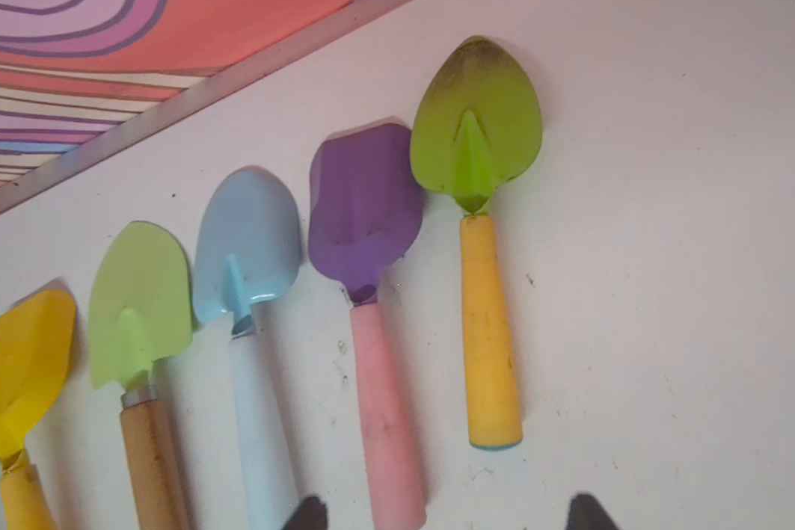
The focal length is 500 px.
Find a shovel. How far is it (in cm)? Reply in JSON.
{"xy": [366, 210], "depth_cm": 26.8}
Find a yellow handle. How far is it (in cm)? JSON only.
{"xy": [495, 421], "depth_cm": 22.8}
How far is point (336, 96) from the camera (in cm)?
31.7
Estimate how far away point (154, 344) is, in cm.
29.5
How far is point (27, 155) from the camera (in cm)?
38.1
